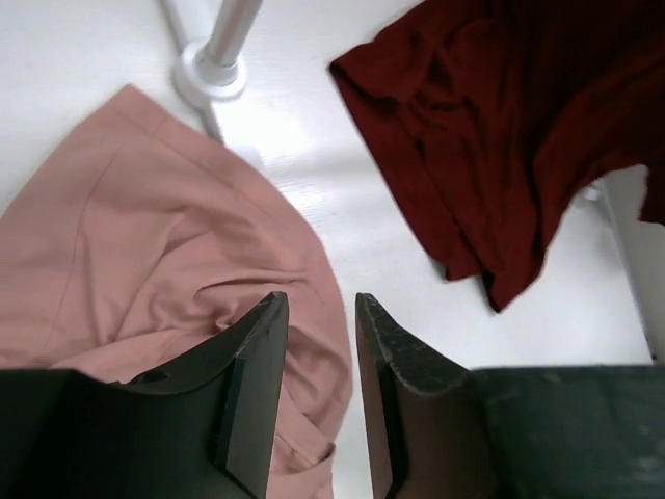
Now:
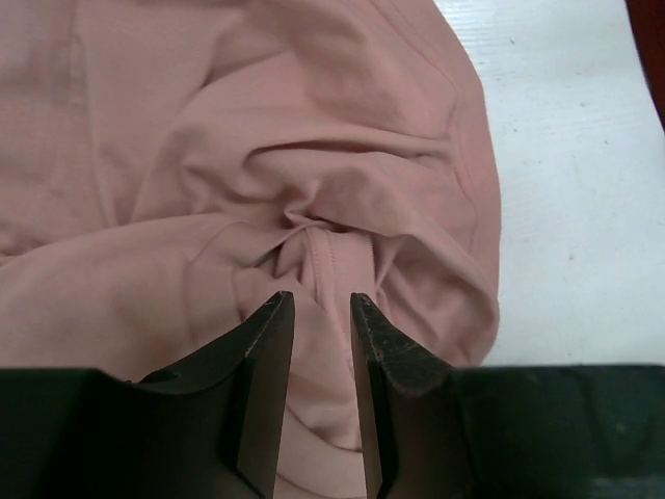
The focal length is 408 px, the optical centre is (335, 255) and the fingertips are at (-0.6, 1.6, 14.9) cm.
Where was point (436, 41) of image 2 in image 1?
[292, 221]
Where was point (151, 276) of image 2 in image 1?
[127, 372]
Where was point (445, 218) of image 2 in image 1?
[311, 316]
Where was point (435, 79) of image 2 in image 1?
[294, 240]
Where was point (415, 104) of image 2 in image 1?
[285, 255]
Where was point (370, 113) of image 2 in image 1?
[261, 262]
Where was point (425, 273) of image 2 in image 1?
[304, 351]
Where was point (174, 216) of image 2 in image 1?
[145, 334]
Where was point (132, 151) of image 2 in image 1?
[119, 296]
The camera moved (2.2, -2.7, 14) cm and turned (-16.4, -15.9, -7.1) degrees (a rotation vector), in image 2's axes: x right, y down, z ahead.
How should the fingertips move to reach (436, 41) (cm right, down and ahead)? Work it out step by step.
Match in image 1: (292, 221)
Lens distortion: small
With the camera's turn undone = (292, 221) rotated by (16.4, 15.9, 7.1) degrees = (420, 97)
Disparity in y = 97 - 41 = 56 px
Pixels from centre = 97 - 255 = -158 px
Depth = (focal length × move down - pixels from centre × move ahead) / disparity = (408 × (-2.7) - (-158) × 14) / 56 = (-1101.6 - (-2212)) / 56 = 1110.4 / 56 = 19.8 cm
Right of the camera ≈ 5.0 cm
Down from the camera ≈ -10.5 cm
From the fingertips = (right, down, depth) - fingertips = (5.0, -10.5, 19.8) - (-0.6, 1.6, 14.9) = (5.6, -12.1, 4.9) cm
Would the fingertips close on that exact spot? no
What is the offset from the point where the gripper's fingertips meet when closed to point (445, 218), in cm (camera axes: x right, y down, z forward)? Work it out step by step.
Match in image 1: (311, 316)
Lens distortion: small
With the camera's turn undone = (311, 316) rotated by (16.4, 15.9, 7.1) degrees = (426, 202)
Disparity in x = 426 - 445 = -19 px
Pixels from centre = 426 - 335 = 91 px
Depth = (focal length × move right - pixels from centre × move ahead) / disparity = (408 × 2.2 - 91 × 14) / (-19) = (897.6 - 1274) / (-19) = -376.4 / (-19) = 19.8 cm
Right of the camera = (x - centre x) × depth / focal length = (445 - 335) × 19.8 / 408 = 5.3 cm
Down from the camera = (y - centre y) × depth / focal length = (218 - 255) × 19.8 / 408 = -1.8 cm
From the fingertips = (right, down, depth) - fingertips = (5.3, -1.8, 19.8) - (-0.6, 1.6, 14.9) = (5.9, -3.4, 4.9) cm
Would the fingertips close on that exact spot? no
